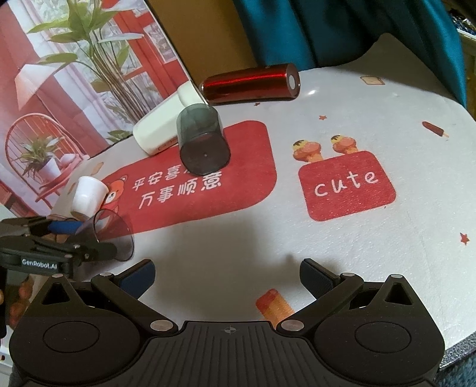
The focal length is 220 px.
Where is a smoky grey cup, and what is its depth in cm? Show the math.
Pixel: (202, 140)
Endpoints: (178, 146), (222, 132)
Apparent size = √((222 - 178)² + (146 - 132)²) = 46 px
Physical size ≈ 5.7 cm
Depth = focal length × physical size / apparent size = 220 × 5.7 / 46 = 27.3 cm
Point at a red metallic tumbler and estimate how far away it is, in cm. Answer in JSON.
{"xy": [250, 83], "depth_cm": 34.2}
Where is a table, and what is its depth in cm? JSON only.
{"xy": [372, 253], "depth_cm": 15.9}
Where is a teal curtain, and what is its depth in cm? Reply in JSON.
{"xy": [327, 30], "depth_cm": 30.1}
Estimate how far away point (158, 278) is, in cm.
22.4
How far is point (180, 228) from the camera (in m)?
0.255
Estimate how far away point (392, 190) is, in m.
0.182
